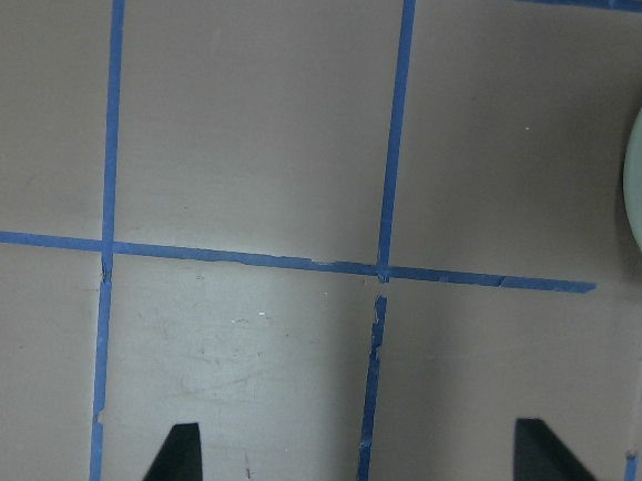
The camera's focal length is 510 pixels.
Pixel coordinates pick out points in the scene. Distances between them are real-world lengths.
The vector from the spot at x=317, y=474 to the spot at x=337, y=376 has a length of 9.4cm.
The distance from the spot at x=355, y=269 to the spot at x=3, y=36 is 35.8cm.
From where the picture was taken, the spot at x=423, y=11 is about 42.8cm away.
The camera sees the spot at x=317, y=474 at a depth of 46.3cm.
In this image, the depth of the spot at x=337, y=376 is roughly 45.5cm.
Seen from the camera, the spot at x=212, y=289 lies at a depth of 44.9cm.
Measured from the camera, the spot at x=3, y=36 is 43.0cm away.
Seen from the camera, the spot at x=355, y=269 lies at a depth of 44.7cm.
